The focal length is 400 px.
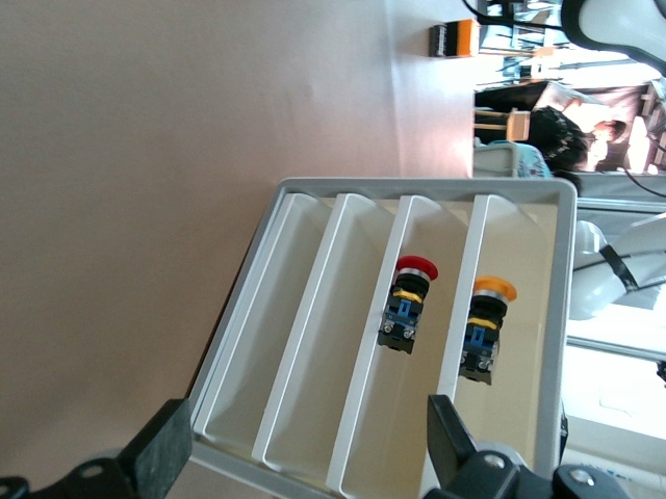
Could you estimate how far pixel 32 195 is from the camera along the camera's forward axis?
0.236 meters

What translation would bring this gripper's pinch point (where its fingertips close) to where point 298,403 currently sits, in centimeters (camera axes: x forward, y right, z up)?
(17.6, -2.2, -6.5)

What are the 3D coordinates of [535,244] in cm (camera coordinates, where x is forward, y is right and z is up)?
(35.0, 17.4, 0.8)

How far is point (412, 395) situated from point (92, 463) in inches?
9.66

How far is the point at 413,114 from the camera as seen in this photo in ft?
2.773

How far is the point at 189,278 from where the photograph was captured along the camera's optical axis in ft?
1.152

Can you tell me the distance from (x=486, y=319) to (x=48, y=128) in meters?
0.320

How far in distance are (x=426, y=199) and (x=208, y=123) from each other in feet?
0.676

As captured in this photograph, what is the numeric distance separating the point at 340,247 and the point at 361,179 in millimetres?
72

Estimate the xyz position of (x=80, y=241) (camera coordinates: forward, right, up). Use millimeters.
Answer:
(264, -169, 8)

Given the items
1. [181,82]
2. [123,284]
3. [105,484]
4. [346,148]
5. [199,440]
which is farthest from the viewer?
[346,148]

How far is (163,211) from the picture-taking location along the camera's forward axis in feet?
1.051

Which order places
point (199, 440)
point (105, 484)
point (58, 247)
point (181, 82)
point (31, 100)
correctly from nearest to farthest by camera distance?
point (105, 484) → point (31, 100) → point (58, 247) → point (181, 82) → point (199, 440)

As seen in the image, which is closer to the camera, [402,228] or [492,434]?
[492,434]

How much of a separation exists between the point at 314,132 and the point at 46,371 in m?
0.375

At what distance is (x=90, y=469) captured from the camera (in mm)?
103

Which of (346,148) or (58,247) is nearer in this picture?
(58,247)

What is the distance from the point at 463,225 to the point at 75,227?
0.320 m

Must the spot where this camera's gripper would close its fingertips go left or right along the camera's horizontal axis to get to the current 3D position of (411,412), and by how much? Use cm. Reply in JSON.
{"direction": "right", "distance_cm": 6.7}

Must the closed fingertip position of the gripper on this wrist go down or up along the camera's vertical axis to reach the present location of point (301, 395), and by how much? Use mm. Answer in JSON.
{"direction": "down", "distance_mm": 59}

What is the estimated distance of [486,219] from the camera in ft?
1.150

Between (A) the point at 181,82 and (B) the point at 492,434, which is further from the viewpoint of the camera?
(A) the point at 181,82

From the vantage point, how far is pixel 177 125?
0.322 meters

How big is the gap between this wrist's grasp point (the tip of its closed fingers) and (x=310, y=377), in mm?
190

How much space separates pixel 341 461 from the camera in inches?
11.31

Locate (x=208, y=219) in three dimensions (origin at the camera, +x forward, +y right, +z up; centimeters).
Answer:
(36.4, -11.5, 3.1)

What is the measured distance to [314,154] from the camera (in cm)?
51.3
